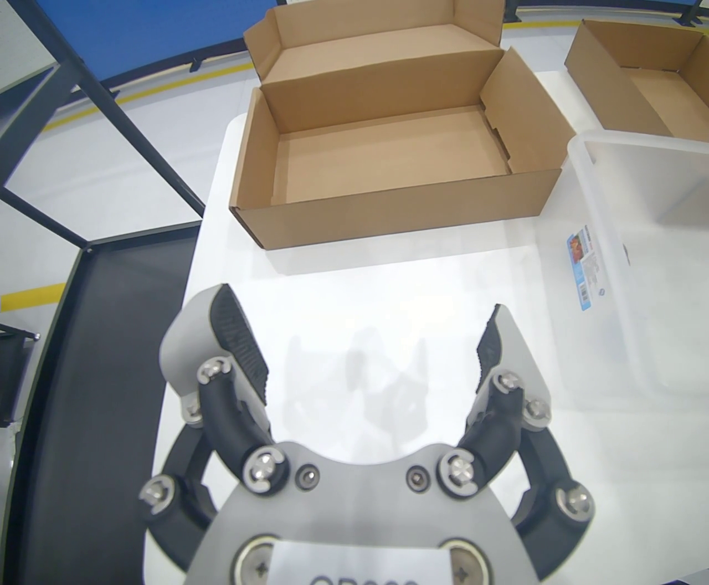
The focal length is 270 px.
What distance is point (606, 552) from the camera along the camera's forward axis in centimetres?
15.7

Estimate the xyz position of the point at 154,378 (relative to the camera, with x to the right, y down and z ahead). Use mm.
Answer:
(-322, 138, 422)

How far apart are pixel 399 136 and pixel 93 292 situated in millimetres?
650

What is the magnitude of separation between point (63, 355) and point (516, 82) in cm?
83.2

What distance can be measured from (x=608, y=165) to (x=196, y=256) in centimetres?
40.4

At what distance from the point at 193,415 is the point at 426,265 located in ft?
0.75

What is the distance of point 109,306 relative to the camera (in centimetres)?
49.6

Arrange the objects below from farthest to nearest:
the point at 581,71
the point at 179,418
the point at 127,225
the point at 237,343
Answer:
the point at 127,225, the point at 581,71, the point at 179,418, the point at 237,343

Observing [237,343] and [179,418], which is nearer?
[237,343]

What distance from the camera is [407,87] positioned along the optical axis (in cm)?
33.2

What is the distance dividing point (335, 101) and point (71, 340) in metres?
0.64

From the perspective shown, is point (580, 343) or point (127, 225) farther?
point (127, 225)

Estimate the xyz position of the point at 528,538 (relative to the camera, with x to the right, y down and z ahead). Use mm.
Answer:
(41, 57, 56)

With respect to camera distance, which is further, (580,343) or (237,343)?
(580,343)

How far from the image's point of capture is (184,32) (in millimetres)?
1294

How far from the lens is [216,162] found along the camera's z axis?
1058 mm

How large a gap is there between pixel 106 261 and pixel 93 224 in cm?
69.0

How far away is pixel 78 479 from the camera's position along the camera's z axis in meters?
0.36

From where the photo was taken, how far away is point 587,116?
0.32 metres

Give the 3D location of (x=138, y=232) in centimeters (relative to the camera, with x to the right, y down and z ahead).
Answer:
(-45.5, -13.3, 55.0)

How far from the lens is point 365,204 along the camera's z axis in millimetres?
234

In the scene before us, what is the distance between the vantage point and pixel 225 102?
4.110 feet

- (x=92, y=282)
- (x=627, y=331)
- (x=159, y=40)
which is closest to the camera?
(x=627, y=331)
